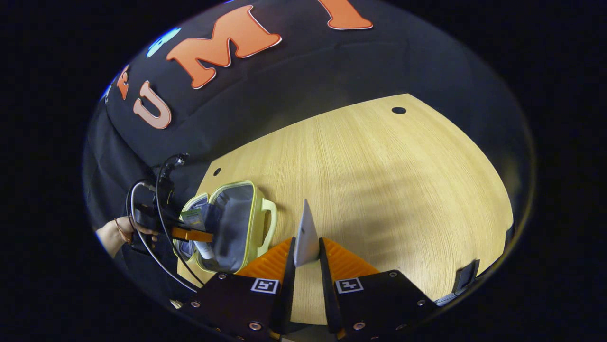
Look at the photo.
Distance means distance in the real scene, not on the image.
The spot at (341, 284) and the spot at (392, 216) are 243 millimetres apart.
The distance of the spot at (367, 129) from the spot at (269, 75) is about 376 millimetres.
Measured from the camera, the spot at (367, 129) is 419 millimetres away.
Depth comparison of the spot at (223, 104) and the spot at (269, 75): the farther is the spot at (223, 104).
